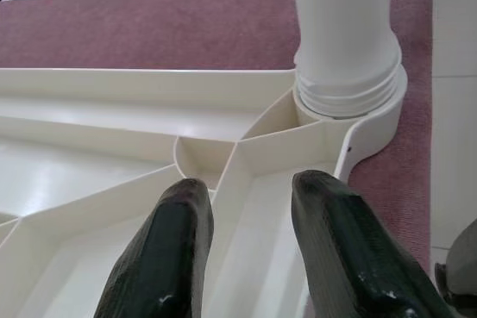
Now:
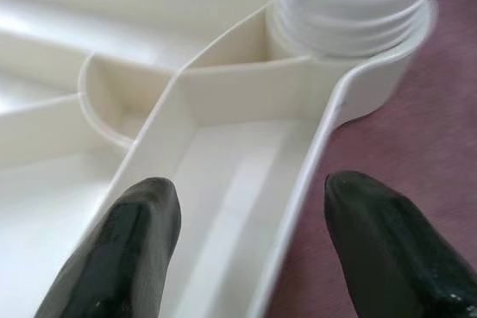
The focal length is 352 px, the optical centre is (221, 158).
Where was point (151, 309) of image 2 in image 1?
on the gripper
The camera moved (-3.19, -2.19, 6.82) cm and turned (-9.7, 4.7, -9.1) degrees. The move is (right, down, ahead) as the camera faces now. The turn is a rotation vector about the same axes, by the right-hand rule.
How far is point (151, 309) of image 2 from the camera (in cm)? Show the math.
Same point in image 1: it moves with the camera, so can't triangulate
Depth ≈ 7.1 cm
